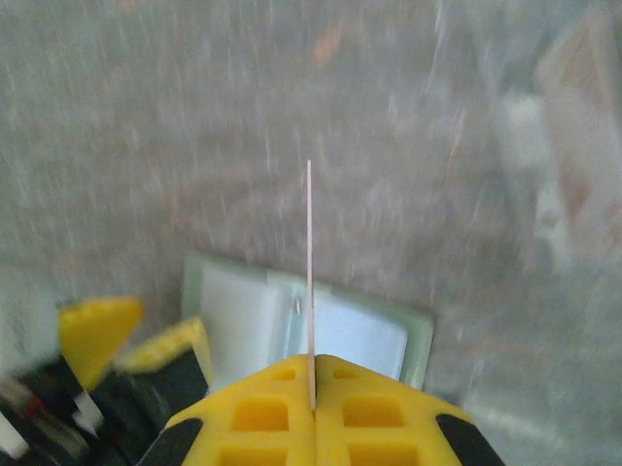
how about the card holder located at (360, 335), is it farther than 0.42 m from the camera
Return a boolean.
False
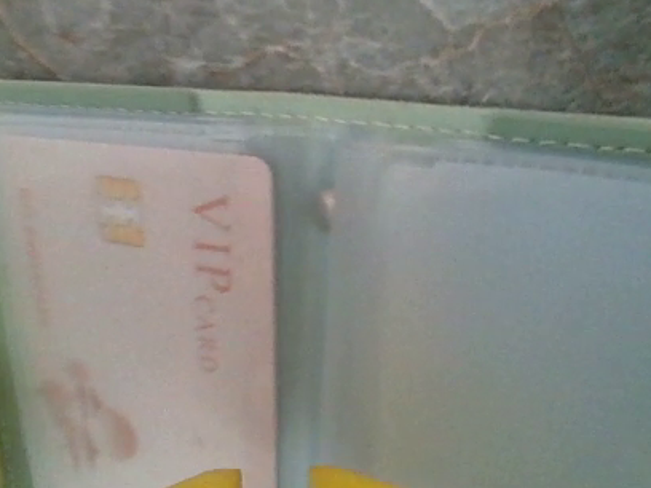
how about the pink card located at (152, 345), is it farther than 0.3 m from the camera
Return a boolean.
False
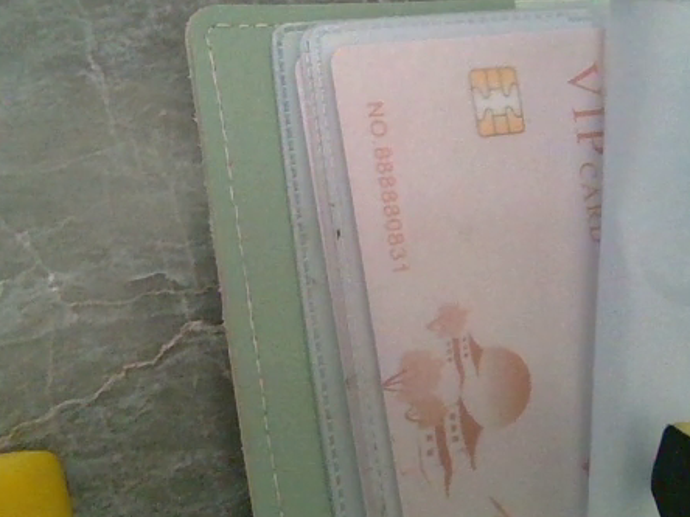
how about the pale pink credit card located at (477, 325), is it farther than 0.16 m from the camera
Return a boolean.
False
